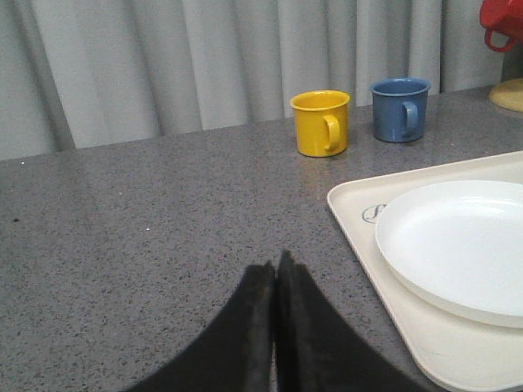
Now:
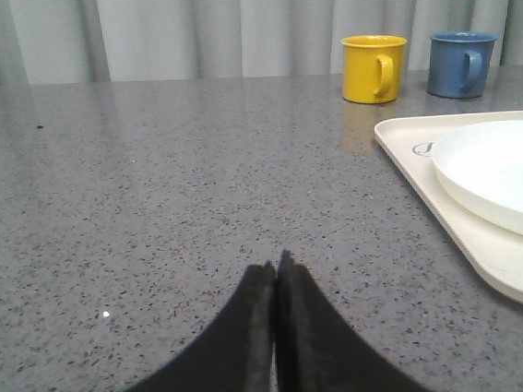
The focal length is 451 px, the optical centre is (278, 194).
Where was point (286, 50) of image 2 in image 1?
[241, 101]
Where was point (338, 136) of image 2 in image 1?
[296, 204]
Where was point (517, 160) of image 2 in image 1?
[451, 222]
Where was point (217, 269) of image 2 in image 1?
hidden
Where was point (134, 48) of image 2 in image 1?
[94, 115]
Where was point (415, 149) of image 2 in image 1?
[364, 215]
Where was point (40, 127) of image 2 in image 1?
[14, 218]
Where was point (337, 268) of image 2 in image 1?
hidden
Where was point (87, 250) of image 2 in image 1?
[82, 372]
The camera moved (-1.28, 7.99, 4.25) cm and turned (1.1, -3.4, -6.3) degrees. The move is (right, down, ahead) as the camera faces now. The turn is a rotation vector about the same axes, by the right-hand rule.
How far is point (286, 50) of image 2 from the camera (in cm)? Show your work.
Match in image 1: (241, 101)
Lens distortion: small
Corrected for the turn = (241, 101) rotated by (-1.1, 3.4, 6.3) degrees = (278, 108)
Disparity in y = 108 − 50 = 58 px
Pixels from centre = 108 − 194 = -86 px
Depth = (focal length × move down − pixels from centre × move ahead) ÷ disparity = (451 × 7.99 − (-86) × 4.25) ÷ 58 = (3603.49 − (-365.5)) ÷ 58 = 3968.99 ÷ 58 = 68.4 cm
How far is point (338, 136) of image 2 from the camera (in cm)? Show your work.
Match in image 1: (296, 204)
Lens distortion: small
Corrected for the turn = (296, 204) rotated by (-1.1, 3.4, 6.3) degrees = (321, 216)
Disparity in y = 216 − 136 = 80 px
Pixels from centre = 216 − 194 = 22 px
Depth = (focal length × move down − pixels from centre × move ahead) ÷ disparity = (451 × 7.99 − 22 × 4.25) ÷ 80 = (3603.49 − 93.5) ÷ 80 = 3509.99 ÷ 80 = 43.9 cm
